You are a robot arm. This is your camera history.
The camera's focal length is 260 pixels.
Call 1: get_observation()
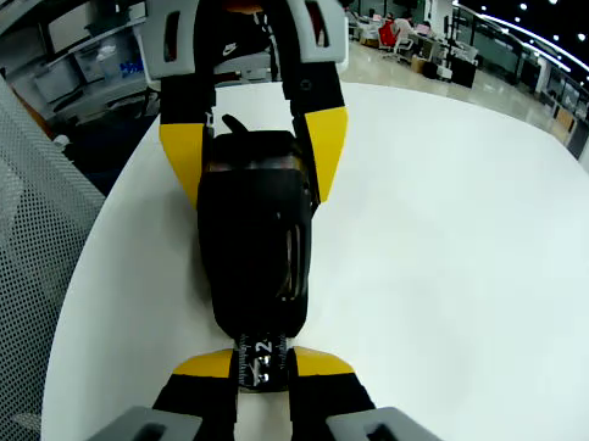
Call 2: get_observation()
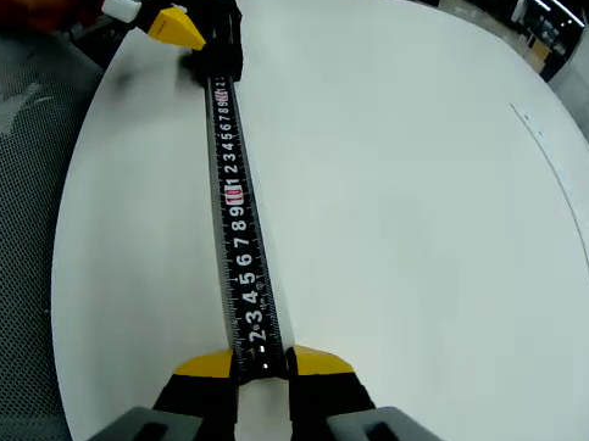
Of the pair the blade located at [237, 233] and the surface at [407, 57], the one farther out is the surface at [407, 57].
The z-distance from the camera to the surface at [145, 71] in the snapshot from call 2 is 9 inches.
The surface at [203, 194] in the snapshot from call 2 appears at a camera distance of 6 inches.
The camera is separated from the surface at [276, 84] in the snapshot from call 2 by 8 inches.
